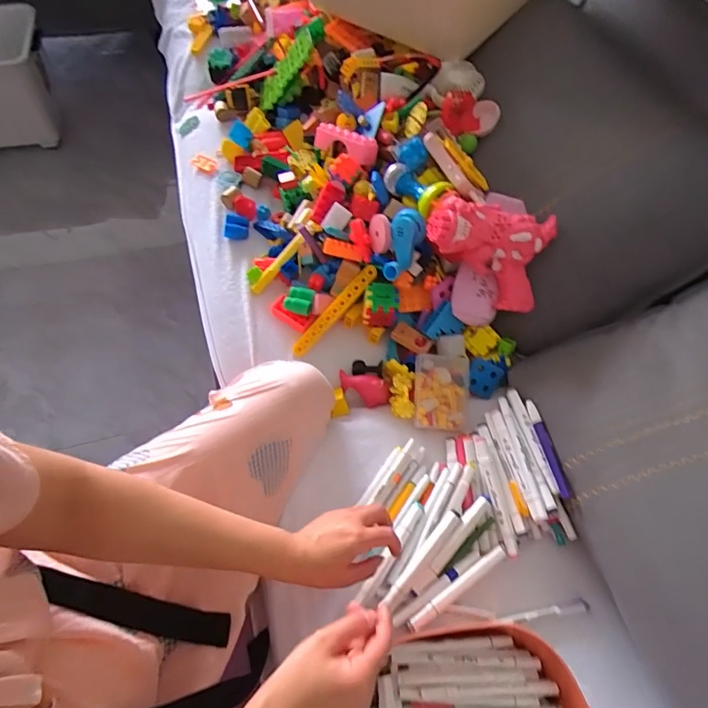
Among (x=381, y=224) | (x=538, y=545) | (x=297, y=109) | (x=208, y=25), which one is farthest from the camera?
(x=208, y=25)

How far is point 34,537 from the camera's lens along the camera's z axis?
1.194 feet

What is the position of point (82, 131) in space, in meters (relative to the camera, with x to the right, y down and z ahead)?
(-0.802, -0.657, 1.328)

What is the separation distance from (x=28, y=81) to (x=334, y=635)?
161.8 cm

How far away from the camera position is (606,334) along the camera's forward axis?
640 mm

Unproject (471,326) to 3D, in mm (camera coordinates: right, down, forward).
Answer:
(179, -42, 685)

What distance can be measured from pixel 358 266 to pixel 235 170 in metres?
0.354

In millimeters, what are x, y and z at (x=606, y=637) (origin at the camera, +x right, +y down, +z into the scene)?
(299, 335, 531)

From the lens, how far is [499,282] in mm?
646

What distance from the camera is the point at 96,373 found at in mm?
1132

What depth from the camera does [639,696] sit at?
49.9cm

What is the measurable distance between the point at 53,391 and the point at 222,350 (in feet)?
2.236

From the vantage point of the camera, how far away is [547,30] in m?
0.681

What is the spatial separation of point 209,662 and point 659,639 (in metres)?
0.495

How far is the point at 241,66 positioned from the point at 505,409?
35.00 inches

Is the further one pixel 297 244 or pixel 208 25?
pixel 208 25

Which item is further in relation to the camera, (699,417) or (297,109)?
(297,109)

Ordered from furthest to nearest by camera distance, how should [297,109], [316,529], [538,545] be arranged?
1. [297,109]
2. [538,545]
3. [316,529]

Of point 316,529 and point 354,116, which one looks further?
point 354,116

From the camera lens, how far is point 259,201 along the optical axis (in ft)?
2.656

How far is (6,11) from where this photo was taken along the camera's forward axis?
125.3cm

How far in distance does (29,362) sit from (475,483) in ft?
3.684

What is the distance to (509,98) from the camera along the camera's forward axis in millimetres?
715
